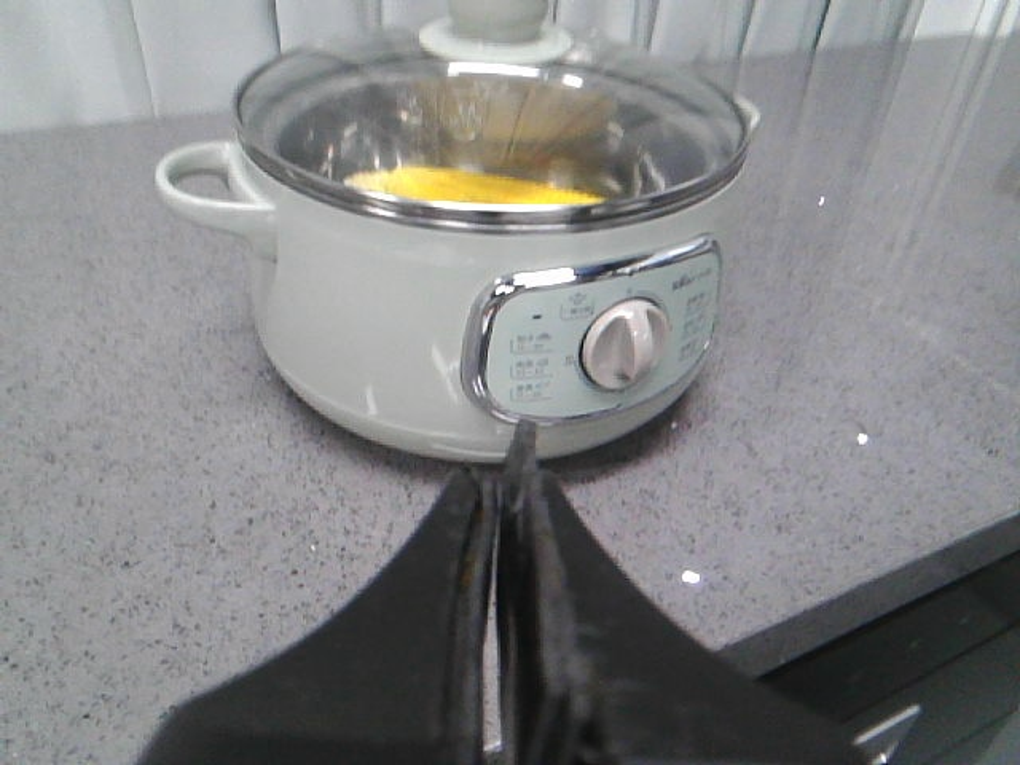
the pot at pixel [434, 319] z-depth:
0.306 meters.
the pot at pixel [434, 319] width estimate:
0.244 meters.
